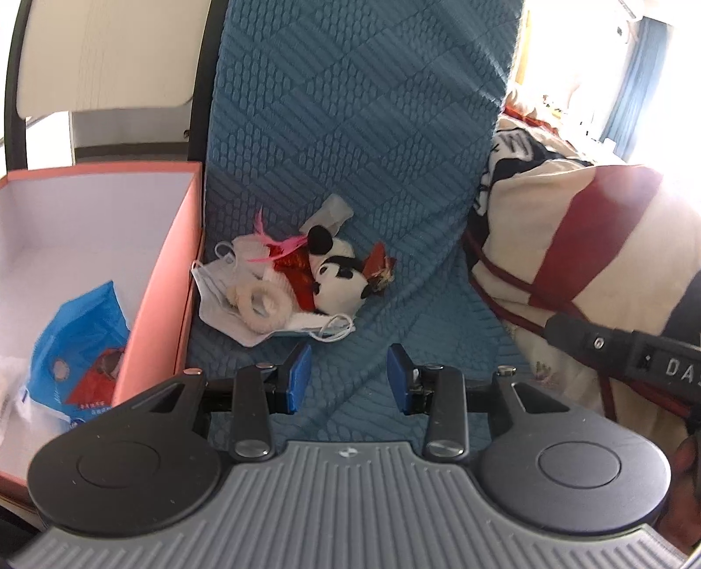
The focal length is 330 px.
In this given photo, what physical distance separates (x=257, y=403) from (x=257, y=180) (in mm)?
315

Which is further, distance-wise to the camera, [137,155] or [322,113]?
[137,155]

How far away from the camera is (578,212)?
297mm

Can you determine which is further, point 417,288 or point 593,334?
point 417,288

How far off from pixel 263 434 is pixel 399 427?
229 millimetres

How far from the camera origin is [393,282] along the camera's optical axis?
40.7cm

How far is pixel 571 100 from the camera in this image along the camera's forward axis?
1947 millimetres

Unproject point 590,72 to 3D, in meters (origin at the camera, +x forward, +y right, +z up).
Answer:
(1.834, 2.029, 1.739)

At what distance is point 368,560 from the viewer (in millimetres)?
34

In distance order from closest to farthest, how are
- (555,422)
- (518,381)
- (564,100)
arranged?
1. (555,422)
2. (518,381)
3. (564,100)

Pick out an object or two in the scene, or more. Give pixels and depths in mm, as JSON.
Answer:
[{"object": "cream-and-red blanket", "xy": [582, 244], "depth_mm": 289}, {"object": "blue textured cover", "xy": [350, 131], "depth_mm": 343}]

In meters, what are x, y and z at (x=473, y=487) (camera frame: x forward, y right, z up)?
(0.048, 0.022, -0.038)

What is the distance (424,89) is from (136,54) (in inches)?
13.38

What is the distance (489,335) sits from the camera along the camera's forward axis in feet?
1.27

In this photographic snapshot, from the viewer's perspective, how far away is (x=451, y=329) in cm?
38.6

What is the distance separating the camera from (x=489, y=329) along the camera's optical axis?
0.39 m

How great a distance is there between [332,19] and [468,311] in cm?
39.2

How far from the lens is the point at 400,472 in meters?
0.05
